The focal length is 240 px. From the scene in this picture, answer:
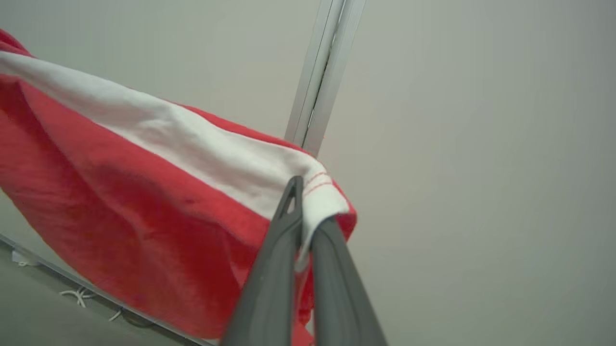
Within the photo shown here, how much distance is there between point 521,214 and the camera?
406mm

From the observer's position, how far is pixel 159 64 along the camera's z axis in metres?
0.480

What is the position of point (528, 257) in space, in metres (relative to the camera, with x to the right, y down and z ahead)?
(0.410, 0.161, 0.416)

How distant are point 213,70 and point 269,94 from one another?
0.124 meters

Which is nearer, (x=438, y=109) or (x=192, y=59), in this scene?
(x=438, y=109)

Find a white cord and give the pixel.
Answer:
(80, 295)

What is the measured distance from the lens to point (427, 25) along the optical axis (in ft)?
1.258

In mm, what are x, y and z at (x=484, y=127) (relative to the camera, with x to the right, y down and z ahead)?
(302, -74, 393)

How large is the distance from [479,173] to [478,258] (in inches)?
6.47

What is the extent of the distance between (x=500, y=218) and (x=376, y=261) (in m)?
0.238

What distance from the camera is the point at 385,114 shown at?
420 millimetres

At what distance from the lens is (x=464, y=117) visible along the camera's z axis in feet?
1.300

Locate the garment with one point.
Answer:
(120, 202)

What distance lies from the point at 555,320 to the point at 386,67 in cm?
58.9

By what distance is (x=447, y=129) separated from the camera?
0.405 metres

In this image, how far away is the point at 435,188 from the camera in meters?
0.426

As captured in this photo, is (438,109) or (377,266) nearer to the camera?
(438,109)

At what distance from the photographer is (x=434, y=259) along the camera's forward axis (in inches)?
17.67
